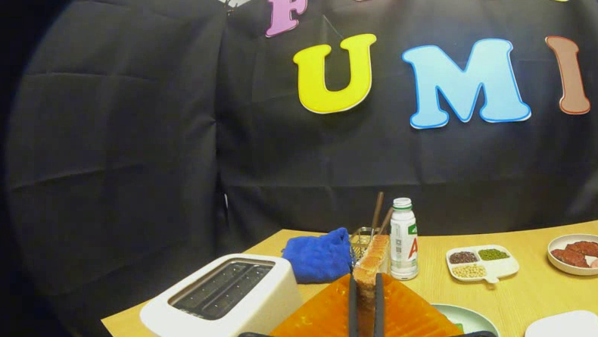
In this picture, how far from the camera is the white toaster near column 222, row 304? -> ~8.9 in
So how far away from us is the spot at column 496, row 109 in this picture? -> ~19.2 in
Report the depth value at the spot at column 378, row 104. -> ~27.5 in
Checking: how far is the spot at column 350, row 217 from the white toaster near column 222, row 304? -> ~24.3 in
